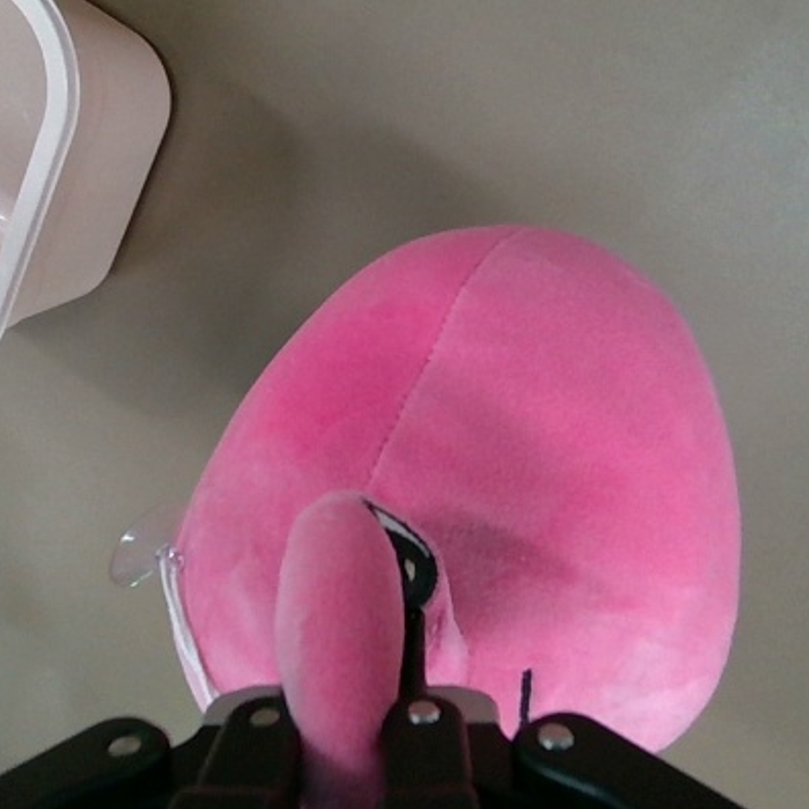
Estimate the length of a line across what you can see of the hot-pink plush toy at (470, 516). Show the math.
Real size: about 13.3 cm
Edge pixels: (182, 611), (723, 433)
Size in pixels = sqrt((723 - 182)^2 + (611 - 433)^2) = 570 px
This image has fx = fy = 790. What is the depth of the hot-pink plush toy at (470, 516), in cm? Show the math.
Depth = focal length * real size / size in pixels = 790 * 13.3 / 570 = 18.4 cm
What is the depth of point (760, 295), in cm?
45.6
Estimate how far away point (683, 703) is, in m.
0.179
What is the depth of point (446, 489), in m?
0.175
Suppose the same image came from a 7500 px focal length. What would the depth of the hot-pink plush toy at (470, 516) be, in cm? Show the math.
Depth = focal length * real size / size in pixels = 7500 * 13.3 / 570 = 175.0 cm
